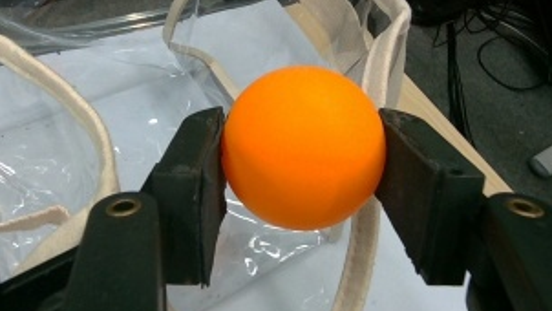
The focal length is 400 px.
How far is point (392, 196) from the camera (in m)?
0.087
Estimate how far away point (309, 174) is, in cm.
7.9
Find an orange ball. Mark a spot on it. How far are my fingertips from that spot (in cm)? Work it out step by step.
Where the fingertips would meet: at (299, 139), depth ≈ 11.2 cm
Orange ball: at (304, 145), depth ≈ 8.0 cm
Forward = object depth - fingertip depth = 8.0 - 11.2 = -3.2 cm
Right of the fingertips ≈ -0.2 cm
Down from the fingertips ≈ -0.1 cm
Distance = √(forward² + right² + down²) = √((-3.2)² + (-0.2)² + (-0.1)²) = 3.2 cm
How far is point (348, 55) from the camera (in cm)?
21.9
